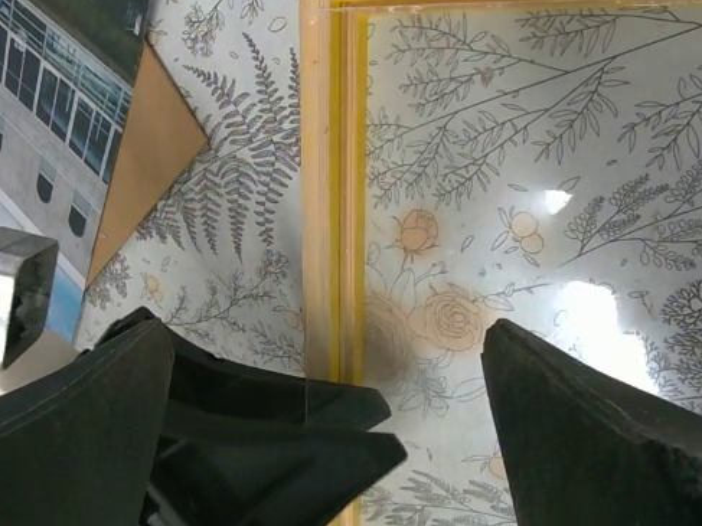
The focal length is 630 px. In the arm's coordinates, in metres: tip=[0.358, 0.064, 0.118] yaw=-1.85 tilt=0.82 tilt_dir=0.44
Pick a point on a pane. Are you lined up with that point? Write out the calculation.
Pane: pixel (652, 166)
Spot straight below the gripper: (500, 233)
Error right in the image ≈ 0.049 m
Error up in the image ≈ 0.030 m
Image right, in the arm's axes = (cos(yaw), sin(yaw)) = (cos(-1.85), sin(-1.85)) = (-0.276, -0.961)
Image up, in the arm's axes = (-sin(yaw), cos(yaw)) = (0.961, -0.276)
Move = error right × image right + error up × image up = 0.049 × (-0.276, -0.961) + 0.030 × (0.961, -0.276) = (0.015, -0.055) m
New position = tip + move = (0.358, 0.064) + (0.015, -0.055) = (0.373, 0.009) m
Distance to move = √(0.015² + (-0.055)²) = 0.057 m
Lined up (within 0.02 m)? 0.057 ≥ 0.02, so no
